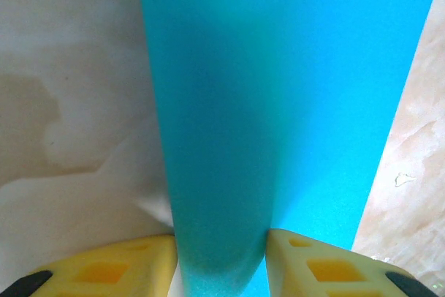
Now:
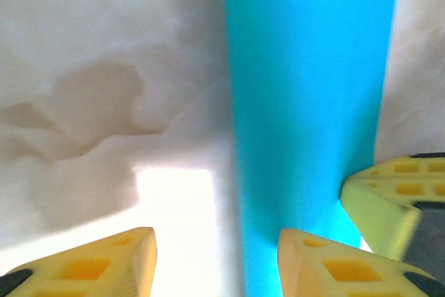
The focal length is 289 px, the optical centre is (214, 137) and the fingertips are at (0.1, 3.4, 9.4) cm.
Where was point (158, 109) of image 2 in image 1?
[85, 139]
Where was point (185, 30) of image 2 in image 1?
[120, 20]
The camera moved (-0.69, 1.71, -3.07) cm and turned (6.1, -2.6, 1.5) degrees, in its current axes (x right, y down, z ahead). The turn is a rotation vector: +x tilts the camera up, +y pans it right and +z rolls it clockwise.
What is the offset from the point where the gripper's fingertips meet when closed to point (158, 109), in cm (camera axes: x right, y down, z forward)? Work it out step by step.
Same point in image 1: (85, 139)
Lens distortion: small
With the camera's turn undone = (85, 139) rotated by (-6.1, 2.6, -1.5) degrees = (100, 173)
Parallax in y = 173 - 109 = 64 px
Pixels from centre = 173 - 137 = 36 px
Depth = (focal length * move down - pixels from centre * move ahead) / parallax = (289 * 1.71 - 36 * (-3.07)) / 64 = (494.19 - (-110.52)) / 64 = 604.71 / 64 = 9.4 cm
Right of the camera = (x - centre x) * depth / focal length = (158 - 214) * 9.4 / 289 = -1.8 cm
Down from the camera = (y - centre y) * depth / focal length = (109 - 137) * 9.4 / 289 = -0.9 cm
From the fingertips = (right, down, depth) - fingertips = (-1.8, -0.9, 9.4) - (0.1, 3.4, 9.4) = (-1.9, -4.3, 0.0) cm
Between the fingers? no
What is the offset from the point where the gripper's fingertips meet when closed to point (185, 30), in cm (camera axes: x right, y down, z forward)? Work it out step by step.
Same point in image 1: (120, 20)
Lens distortion: small
With the camera's turn undone = (120, 20) rotated by (-6.1, 2.6, -1.5) degrees = (135, 58)
Parallax in x = 135 - 185 = -50 px
Pixels from centre = 135 - 214 = -79 px
Depth = (focal length * move right - pixels from centre * move ahead) / parallax = (289 * (-0.69) - (-79) * (-3.07)) / (-50) = (-199.41 - 242.53) / (-50) = -441.94 / (-50) = 8.8 cm
Right of the camera = (x - centre x) * depth / focal length = (185 - 214) * 8.8 / 289 = -0.9 cm
Down from the camera = (y - centre y) * depth / focal length = (30 - 137) * 8.8 / 289 = -3.3 cm
From the fingertips = (right, down, depth) - fingertips = (-0.9, -3.3, 8.8) - (0.1, 3.4, 9.4) = (-1.0, -6.7, -0.6) cm
Between the fingers? no
